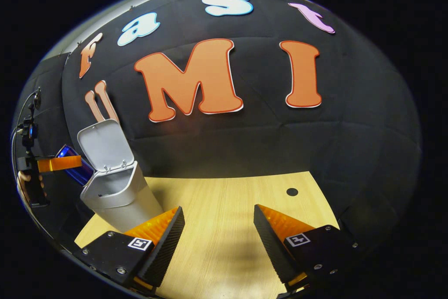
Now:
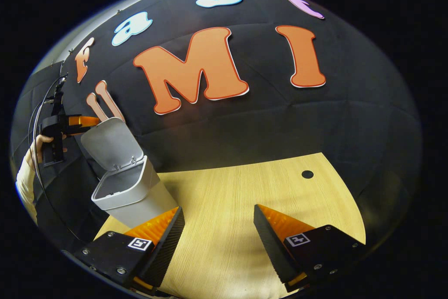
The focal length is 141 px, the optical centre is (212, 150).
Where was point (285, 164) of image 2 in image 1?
[271, 180]
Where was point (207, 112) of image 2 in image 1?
[200, 125]
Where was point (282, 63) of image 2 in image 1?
[280, 81]
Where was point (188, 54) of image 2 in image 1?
[188, 64]
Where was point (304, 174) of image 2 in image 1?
[288, 191]
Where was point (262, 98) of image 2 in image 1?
[255, 115]
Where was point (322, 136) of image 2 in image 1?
[311, 156]
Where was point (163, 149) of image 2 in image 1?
[153, 155]
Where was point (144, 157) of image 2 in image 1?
[134, 162]
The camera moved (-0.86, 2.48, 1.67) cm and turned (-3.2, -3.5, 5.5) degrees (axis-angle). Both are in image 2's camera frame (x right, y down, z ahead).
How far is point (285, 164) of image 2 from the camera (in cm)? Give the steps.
In image 1: (271, 180)
Lens distortion: too large to triangulate
Depth by eye ≈ 66.5 cm
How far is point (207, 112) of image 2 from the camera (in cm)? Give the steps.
In image 1: (200, 125)
Lens distortion: too large to triangulate
Depth by eye ≈ 54.6 cm
